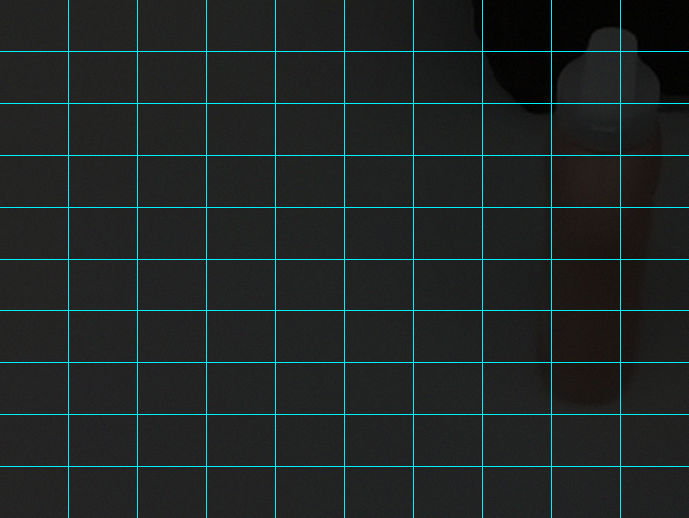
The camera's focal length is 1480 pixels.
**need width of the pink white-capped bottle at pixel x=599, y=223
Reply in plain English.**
Side to side, the width of the pink white-capped bottle at pixel x=599, y=223 is about 3.0 centimeters.

